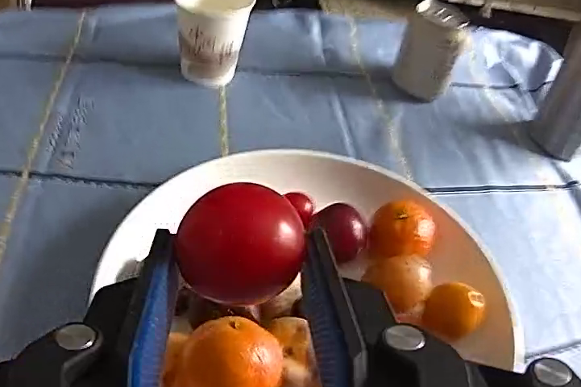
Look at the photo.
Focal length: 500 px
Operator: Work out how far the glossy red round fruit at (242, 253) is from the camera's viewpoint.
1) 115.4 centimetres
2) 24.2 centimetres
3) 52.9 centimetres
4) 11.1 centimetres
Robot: 4) 11.1 centimetres
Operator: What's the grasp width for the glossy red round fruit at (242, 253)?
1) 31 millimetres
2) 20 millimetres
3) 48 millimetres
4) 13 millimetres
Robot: 1) 31 millimetres
